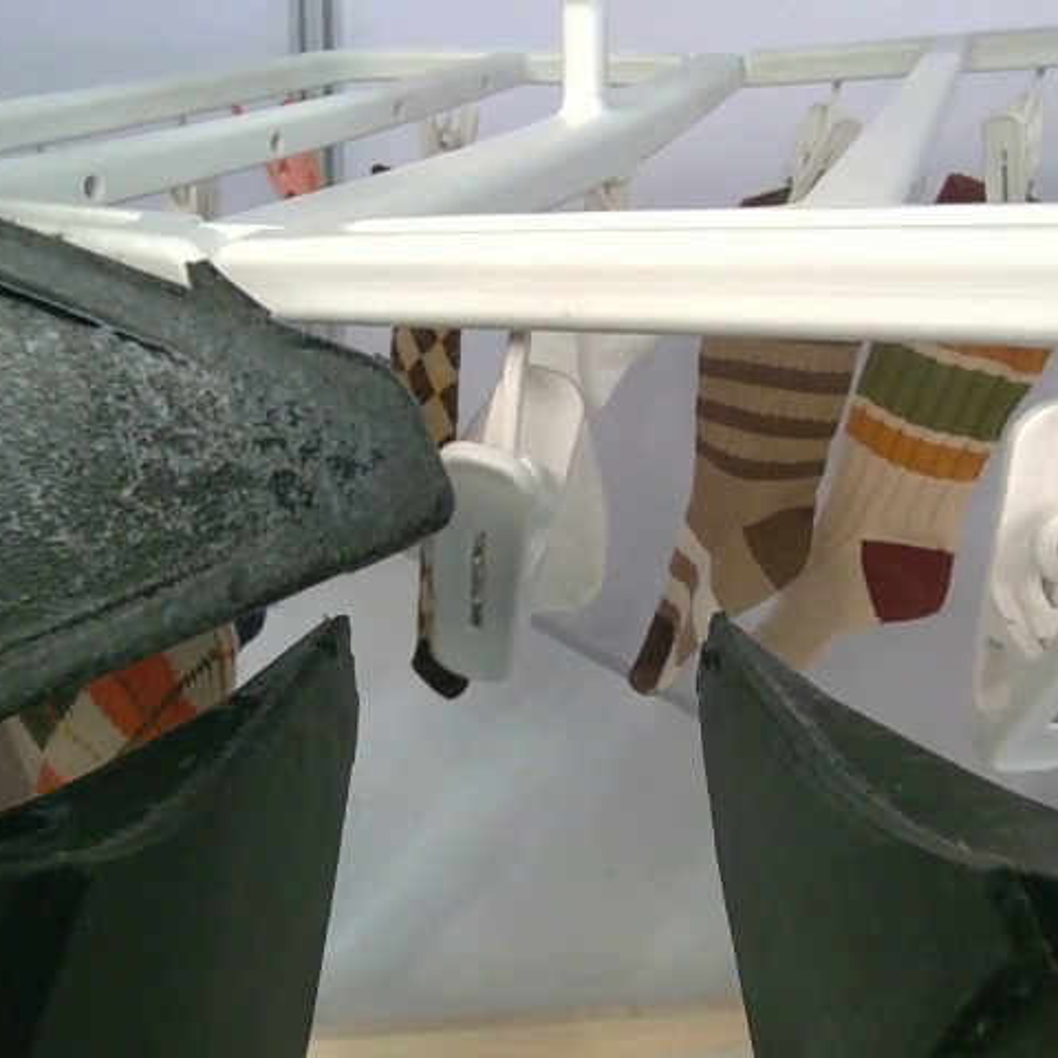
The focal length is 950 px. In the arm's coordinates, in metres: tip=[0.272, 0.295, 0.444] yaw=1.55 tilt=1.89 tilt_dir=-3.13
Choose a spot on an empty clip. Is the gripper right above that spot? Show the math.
Empty clip: pixel (492, 552)
Spot straight below the gripper: below the image
Offset right in the image ≈ -0.006 m
Offset up in the image ≈ 0.011 m
Image right, in the arm's axes = (cos(yaw), sin(yaw)) = (cos(1.55), sin(1.55)) = (0.021, 1.000)
Image up, in the arm's axes = (-sin(yaw), cos(yaw)) = (-1.000, 0.021)
Move = offset right × image right + offset up × image up = -0.006 × (0.021, 1.000) + 0.011 × (-1.000, 0.021) = (-0.011, -0.006) m
New position = tip + move = (0.272, 0.295) + (-0.011, -0.006) = (0.261, 0.289) m
Length of the move = √((-0.011)² + (-0.006)²) = 0.013 m
Lined up (within 0.02 m)? 0.013 < 0.02, so yes
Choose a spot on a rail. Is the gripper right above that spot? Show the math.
Rail: pixel (920, 265)
Spot straight below the gripper: below the image
Offset right in the image ≈ 0.044 m
Offset up in the image ≈ 0.001 m
Image right, in the arm's axes = (cos(yaw), sin(yaw)) = (cos(1.55), sin(1.55)) = (0.021, 1.000)
Image up, in the arm's axes = (-sin(yaw), cos(yaw)) = (-1.000, 0.021)
Move = offset right × image right + offset up × image up = 0.044 × (0.021, 1.000) + 0.001 × (-1.000, 0.021) = (0.000, 0.044) m
New position = tip + move = (0.272, 0.295) + (0.000, 0.044) = (0.272, 0.339) m
Length of the move = √(0.000² + 0.044²) = 0.044 m
Lined up (within 0.02 m)? 0.044 ≥ 0.02, so no
